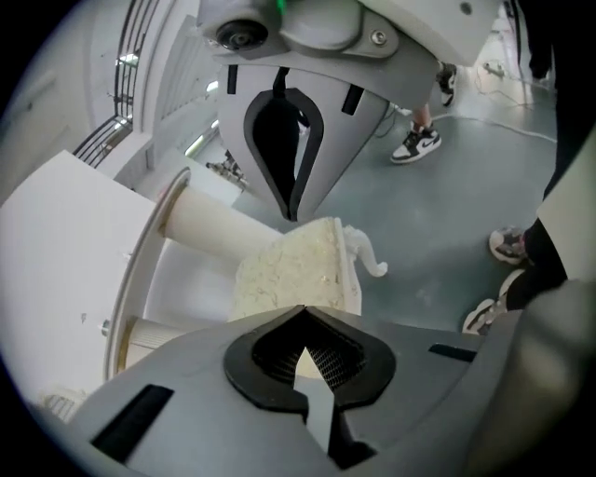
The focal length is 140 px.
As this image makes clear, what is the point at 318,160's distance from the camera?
0.227 feet

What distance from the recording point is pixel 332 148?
63 mm

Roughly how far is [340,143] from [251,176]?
6.3cm

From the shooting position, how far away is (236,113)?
63 mm

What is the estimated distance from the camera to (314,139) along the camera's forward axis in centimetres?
6.3

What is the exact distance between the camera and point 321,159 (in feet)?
0.225

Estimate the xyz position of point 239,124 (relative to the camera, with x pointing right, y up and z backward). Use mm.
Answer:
(-37, 68, -68)

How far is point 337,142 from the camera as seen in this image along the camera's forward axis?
0.061 metres

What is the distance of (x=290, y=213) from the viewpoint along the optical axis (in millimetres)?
105

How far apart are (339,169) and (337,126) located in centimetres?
2.2

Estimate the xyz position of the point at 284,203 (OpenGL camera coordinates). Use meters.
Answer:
(-0.012, 0.025, -0.100)

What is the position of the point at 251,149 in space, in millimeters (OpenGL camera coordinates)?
(-32, 58, -81)

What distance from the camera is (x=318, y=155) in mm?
67

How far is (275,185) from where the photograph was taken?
94 mm
